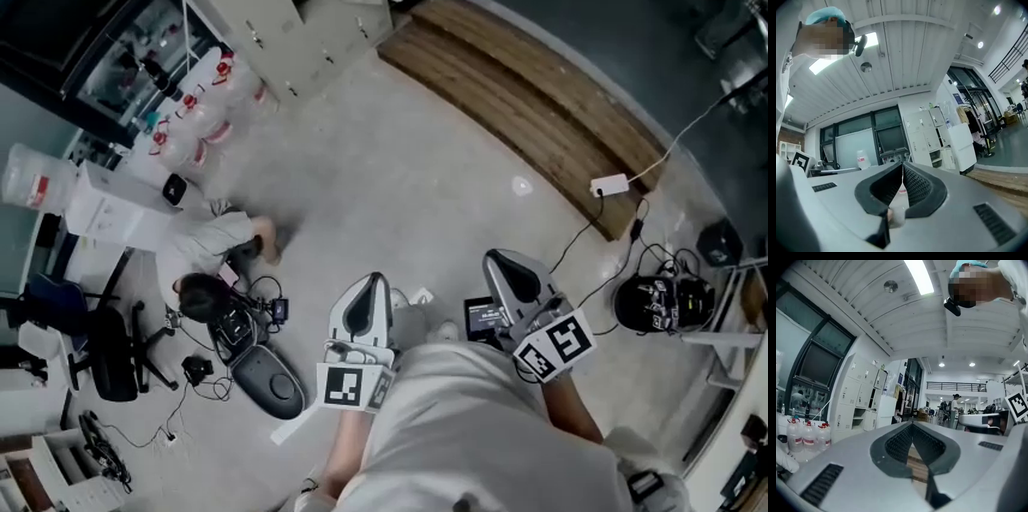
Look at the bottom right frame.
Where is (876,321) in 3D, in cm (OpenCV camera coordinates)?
(-67.0, -160.5, 148.8)

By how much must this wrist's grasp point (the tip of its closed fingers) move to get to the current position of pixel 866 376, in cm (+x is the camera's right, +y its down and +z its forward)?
(-71.5, -24.0, 129.7)

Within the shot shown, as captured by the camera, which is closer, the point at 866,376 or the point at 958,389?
the point at 866,376

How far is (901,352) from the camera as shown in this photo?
93.35 inches

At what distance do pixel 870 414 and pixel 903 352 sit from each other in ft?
6.723

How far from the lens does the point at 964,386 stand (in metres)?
4.426

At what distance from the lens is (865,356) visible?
1.778 m

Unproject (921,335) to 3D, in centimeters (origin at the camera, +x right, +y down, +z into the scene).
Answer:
(49.8, -133.6, 166.6)

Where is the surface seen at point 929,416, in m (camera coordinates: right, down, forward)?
(1.966, 2.230, 4.977)

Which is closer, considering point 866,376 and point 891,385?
point 866,376

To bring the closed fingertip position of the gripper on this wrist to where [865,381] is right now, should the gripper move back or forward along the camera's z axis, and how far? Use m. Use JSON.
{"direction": "forward", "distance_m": 1.279}

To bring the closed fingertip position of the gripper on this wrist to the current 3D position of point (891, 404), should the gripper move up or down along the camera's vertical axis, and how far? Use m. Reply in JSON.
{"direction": "down", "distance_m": 0.421}

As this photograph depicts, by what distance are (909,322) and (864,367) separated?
1419mm

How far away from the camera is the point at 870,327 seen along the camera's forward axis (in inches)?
64.20

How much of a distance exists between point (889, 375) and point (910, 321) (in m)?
1.434

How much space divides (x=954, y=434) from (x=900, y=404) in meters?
2.819

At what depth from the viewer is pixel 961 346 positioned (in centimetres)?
147.0

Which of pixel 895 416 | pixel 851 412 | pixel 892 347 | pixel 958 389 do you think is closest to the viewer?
pixel 851 412

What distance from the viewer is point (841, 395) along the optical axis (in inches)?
39.88

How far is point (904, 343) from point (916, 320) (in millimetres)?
847

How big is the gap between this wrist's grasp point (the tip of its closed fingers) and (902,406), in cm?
277.8

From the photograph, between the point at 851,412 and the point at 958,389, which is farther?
the point at 958,389

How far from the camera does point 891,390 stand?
204.8 cm

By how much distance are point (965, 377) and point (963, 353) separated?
173.13 inches

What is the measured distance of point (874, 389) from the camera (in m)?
1.607

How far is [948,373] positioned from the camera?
204.05 inches

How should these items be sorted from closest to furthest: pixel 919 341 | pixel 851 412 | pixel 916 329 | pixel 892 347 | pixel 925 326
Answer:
pixel 851 412 → pixel 925 326 → pixel 916 329 → pixel 919 341 → pixel 892 347
